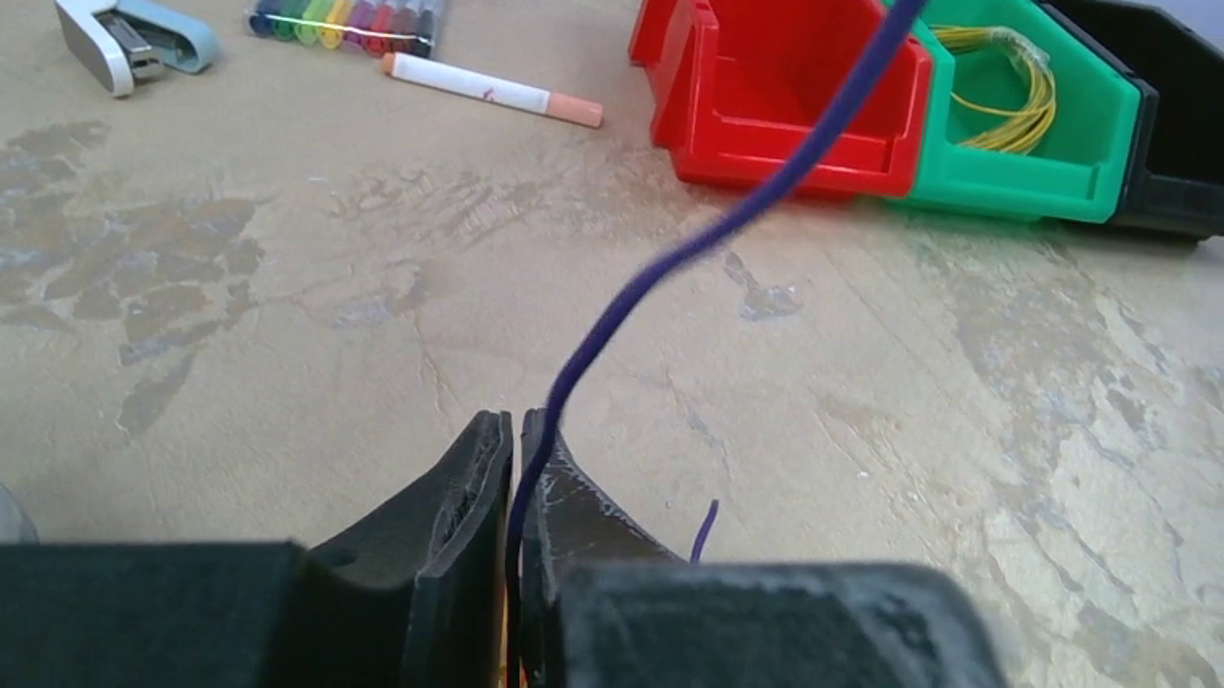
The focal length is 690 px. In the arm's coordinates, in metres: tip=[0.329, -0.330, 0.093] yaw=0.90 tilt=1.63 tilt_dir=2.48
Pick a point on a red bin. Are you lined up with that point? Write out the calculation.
Red bin: at (761, 12)
Spot straight below the gripper: (480, 584)
Gap right in the image ≈ 0.147 m
Gap up in the image ≈ 0.358 m
Image right, in the arm's axes = (cos(yaw), sin(yaw)) = (cos(0.90), sin(0.90)) = (0.622, 0.783)
Image up, in the arm's axes = (-sin(yaw), cos(yaw)) = (-0.783, 0.622)
Move = gap right * image right + gap up * image up = 0.147 * (0.622, 0.783) + 0.358 * (-0.783, 0.622) = (-0.189, 0.338) m
New position = tip + move = (0.329, -0.330) + (-0.189, 0.338) = (0.140, 0.008) m
Length of the move = sqrt((-0.189)^2 + 0.338^2) = 0.387 m
Lined up (within 0.02 m)? 0.387 >= 0.02, so no
